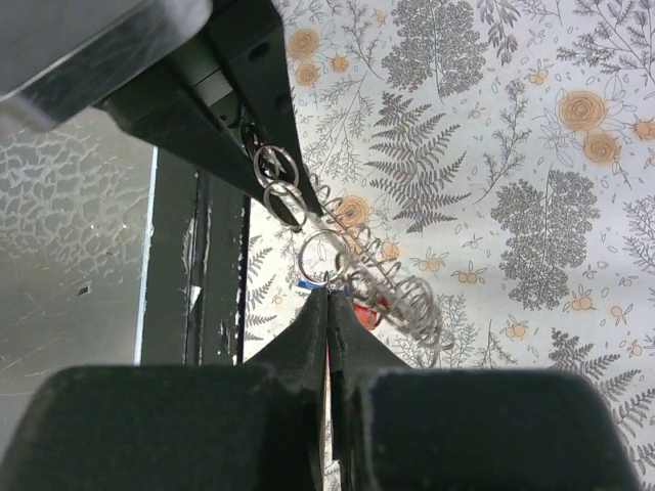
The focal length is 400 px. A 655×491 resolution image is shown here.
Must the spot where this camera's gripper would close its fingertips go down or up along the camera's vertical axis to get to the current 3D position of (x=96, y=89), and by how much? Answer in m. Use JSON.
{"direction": "up", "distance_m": 0.047}

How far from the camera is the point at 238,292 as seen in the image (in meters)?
0.434

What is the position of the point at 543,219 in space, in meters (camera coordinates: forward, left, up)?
(0.364, -0.195, 0.028)

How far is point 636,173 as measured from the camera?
0.350 meters

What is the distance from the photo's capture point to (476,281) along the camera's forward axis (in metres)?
0.371

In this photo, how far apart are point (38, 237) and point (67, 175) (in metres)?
0.091

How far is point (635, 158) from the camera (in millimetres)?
352

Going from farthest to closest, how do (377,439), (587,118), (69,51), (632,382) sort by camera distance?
(587,118)
(632,382)
(69,51)
(377,439)

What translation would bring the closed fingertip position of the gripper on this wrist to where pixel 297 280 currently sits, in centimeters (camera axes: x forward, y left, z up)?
(27.0, 3.5, -1.3)

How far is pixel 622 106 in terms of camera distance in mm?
362

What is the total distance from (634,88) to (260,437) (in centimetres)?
46.2

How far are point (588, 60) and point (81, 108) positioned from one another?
44.8 cm

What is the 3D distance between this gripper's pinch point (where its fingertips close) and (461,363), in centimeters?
25.9

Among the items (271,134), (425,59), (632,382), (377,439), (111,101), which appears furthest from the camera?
(425,59)

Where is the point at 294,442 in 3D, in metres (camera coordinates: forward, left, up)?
(0.054, 0.005, -0.026)

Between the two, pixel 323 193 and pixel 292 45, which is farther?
pixel 292 45

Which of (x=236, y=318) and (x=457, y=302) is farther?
(x=236, y=318)

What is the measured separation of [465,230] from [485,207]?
0.097ft

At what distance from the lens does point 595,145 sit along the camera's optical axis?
36.3 cm

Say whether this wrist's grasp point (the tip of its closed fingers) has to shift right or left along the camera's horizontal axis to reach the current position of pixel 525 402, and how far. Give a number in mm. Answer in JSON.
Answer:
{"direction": "right", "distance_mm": 17}

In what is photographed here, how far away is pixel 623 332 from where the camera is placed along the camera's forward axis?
33.3cm

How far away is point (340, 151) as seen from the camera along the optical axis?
0.430 metres

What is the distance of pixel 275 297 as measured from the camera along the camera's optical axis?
42.2cm

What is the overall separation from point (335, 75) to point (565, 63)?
9.10 inches

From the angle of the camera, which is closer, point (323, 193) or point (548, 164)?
point (548, 164)

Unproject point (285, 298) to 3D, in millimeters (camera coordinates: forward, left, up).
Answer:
(419, 48, -50)

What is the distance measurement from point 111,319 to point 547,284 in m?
0.470
